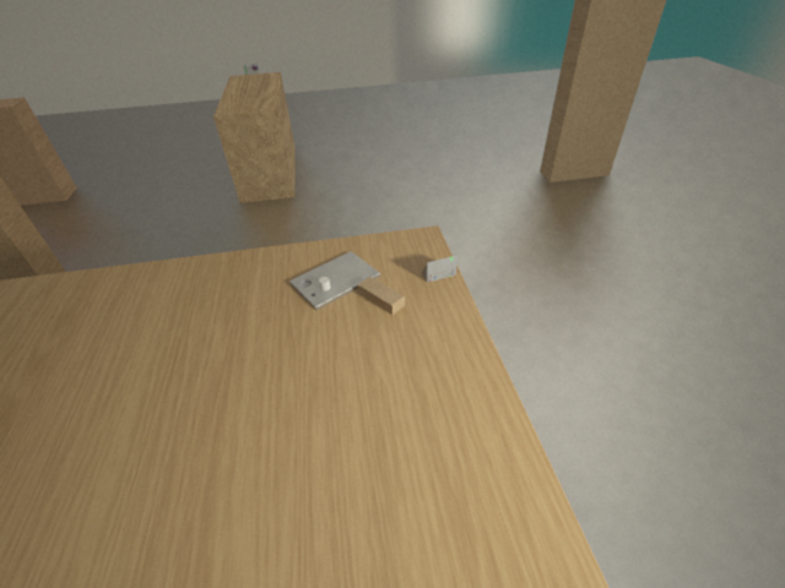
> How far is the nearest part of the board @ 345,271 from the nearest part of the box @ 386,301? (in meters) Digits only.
0.009
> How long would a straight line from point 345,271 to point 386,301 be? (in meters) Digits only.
0.130
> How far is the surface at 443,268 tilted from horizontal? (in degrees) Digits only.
90
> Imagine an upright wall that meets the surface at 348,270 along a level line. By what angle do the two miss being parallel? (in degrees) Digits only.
90
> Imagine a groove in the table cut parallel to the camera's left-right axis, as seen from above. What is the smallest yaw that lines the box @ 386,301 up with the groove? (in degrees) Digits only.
43
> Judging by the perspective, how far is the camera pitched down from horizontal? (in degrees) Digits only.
42
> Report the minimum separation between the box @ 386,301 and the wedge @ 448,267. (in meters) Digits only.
0.073
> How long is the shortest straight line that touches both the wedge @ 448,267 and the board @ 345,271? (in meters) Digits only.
0.075
